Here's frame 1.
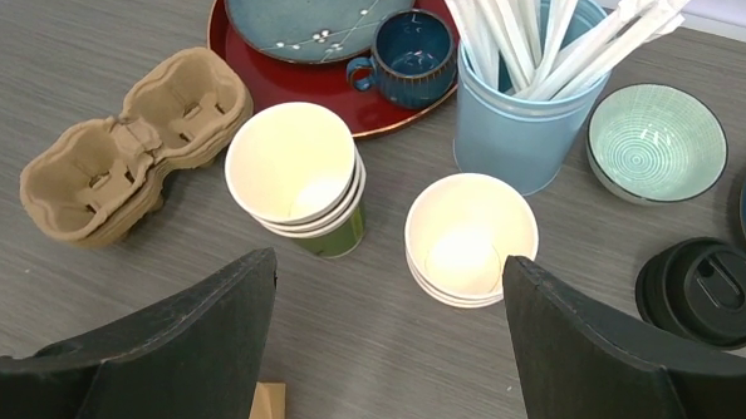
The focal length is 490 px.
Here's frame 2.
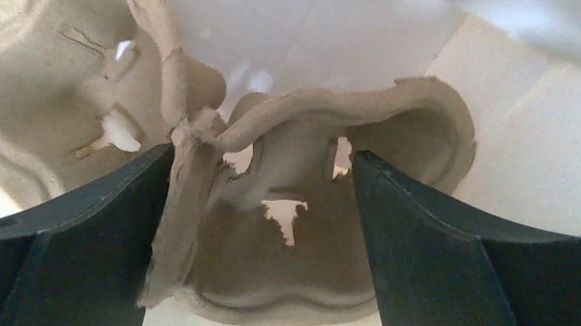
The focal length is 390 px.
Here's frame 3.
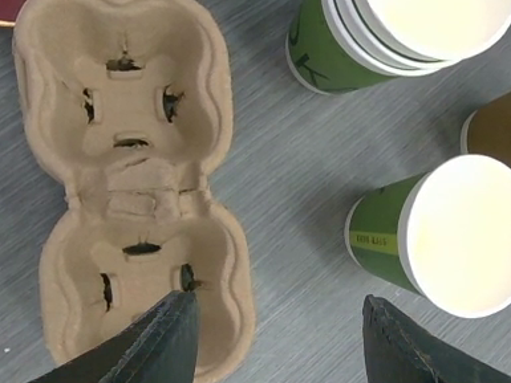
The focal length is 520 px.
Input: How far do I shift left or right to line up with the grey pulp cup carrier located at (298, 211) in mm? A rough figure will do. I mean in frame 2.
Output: right by 14 mm
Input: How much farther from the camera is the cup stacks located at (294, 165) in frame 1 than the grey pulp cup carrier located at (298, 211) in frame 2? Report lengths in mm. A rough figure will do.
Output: 186 mm
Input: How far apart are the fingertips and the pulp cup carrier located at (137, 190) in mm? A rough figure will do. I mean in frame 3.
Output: 133 mm
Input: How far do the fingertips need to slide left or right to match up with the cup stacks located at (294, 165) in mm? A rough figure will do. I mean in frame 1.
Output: left by 66 mm
